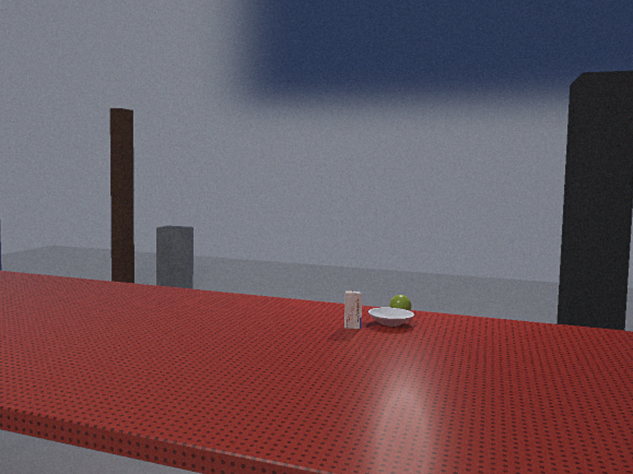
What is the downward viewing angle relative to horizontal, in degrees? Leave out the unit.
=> 7
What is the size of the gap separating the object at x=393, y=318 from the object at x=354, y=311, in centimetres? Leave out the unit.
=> 2.3
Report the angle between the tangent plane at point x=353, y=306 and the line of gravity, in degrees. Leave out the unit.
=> 0
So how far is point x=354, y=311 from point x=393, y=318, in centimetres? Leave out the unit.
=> 7.1
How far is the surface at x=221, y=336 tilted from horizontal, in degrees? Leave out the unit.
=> 0
